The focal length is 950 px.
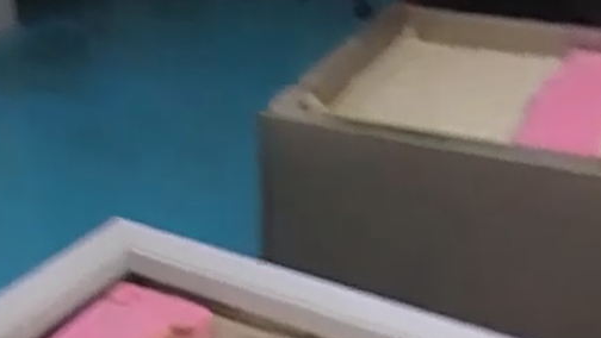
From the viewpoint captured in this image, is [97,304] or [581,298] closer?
[97,304]

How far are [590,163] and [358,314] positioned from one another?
239 millimetres

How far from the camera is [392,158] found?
0.849 metres

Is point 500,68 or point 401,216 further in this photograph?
point 500,68

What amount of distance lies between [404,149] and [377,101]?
212mm

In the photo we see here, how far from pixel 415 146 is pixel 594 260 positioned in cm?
19.3

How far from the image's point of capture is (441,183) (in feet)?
2.787

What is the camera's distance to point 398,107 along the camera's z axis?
1.048 m

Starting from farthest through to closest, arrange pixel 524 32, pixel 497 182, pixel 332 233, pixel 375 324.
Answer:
pixel 524 32, pixel 332 233, pixel 497 182, pixel 375 324

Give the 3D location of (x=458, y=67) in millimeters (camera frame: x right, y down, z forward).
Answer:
(185, -119, 1116)

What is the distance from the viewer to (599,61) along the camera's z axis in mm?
1039

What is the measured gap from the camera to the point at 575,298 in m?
0.885

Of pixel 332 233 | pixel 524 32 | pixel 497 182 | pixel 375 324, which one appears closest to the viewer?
pixel 375 324

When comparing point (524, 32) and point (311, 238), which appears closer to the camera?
point (311, 238)

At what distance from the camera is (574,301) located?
0.887 meters

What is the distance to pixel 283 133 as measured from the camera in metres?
0.871

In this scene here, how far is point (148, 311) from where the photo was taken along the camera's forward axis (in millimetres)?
712

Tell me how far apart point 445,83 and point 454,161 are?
0.902 ft

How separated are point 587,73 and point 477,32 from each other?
0.156 metres

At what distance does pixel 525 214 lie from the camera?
33.18 inches

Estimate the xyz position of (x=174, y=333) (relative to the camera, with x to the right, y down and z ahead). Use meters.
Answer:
(-0.092, 0.120, 0.686)

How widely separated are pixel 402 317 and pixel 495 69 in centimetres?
51.1

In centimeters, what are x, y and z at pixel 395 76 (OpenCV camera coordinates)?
(10.5, -10.2, 105.1)
